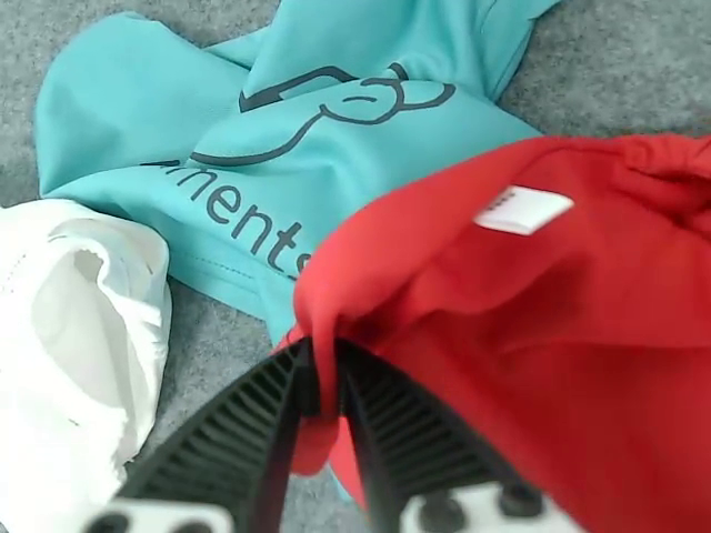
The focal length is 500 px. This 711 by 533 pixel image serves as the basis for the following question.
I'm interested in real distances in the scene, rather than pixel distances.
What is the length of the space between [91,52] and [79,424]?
15.0 centimetres

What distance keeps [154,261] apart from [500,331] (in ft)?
0.414

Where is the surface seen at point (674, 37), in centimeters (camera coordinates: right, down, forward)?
(12.7, -9.2, 19.8)

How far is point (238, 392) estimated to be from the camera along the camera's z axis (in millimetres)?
105

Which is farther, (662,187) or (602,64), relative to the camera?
(602,64)

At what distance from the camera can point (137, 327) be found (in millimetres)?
173

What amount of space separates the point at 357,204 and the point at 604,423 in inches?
4.20

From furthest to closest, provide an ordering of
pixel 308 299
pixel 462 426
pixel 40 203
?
pixel 40 203, pixel 308 299, pixel 462 426

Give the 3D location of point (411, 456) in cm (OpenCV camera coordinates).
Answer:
(1.0, 3.3, 8.8)

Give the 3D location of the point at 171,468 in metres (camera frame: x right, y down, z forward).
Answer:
(-0.031, 0.034, 0.084)

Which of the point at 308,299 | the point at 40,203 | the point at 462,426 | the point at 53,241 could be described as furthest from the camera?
the point at 40,203

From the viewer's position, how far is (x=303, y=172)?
0.550 feet

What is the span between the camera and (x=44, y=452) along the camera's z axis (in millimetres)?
184

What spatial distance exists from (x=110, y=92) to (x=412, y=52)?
0.416 feet

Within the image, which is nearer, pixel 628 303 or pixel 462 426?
pixel 462 426

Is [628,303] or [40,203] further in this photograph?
[40,203]

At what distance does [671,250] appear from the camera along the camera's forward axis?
16.6 centimetres

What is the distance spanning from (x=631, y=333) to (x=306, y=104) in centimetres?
13.4

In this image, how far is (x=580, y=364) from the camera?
165mm

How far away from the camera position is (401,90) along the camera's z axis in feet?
0.552

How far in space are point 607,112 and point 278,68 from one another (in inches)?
5.15

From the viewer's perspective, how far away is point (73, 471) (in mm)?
187

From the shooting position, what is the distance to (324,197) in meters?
0.162
